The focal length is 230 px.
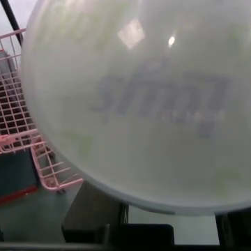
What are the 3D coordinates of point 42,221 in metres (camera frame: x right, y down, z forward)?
(-0.384, 0.447, 1.111)

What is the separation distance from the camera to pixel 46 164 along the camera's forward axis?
1.194m

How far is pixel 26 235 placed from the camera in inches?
42.46

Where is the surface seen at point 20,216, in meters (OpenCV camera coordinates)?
(-0.478, 0.419, 1.106)

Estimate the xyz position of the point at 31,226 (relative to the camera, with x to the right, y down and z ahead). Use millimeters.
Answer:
(-426, 463, 1099)

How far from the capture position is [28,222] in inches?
43.40

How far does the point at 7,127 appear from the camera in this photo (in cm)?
65.5

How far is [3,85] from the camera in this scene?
735 millimetres

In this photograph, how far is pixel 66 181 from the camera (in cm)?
114.1

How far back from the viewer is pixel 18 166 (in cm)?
111.5

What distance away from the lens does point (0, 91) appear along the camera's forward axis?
0.715 m

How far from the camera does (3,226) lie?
1084 millimetres
